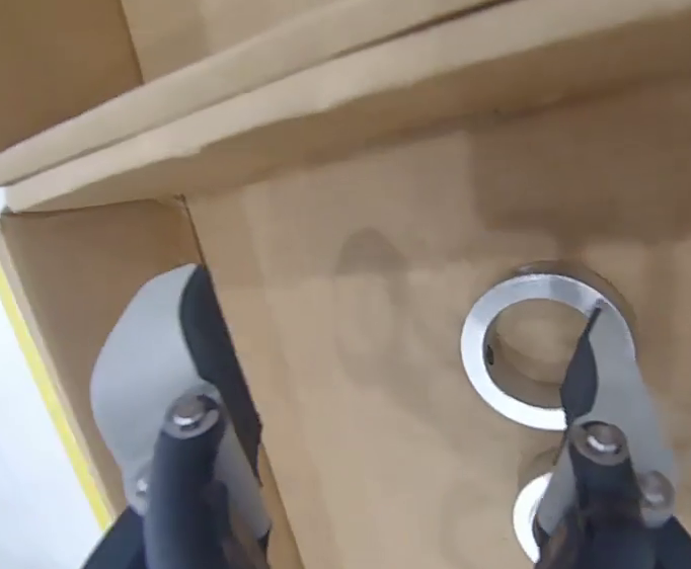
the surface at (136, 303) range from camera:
4.2 inches
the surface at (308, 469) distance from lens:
8.6 inches
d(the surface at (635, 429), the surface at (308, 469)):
6.3 inches
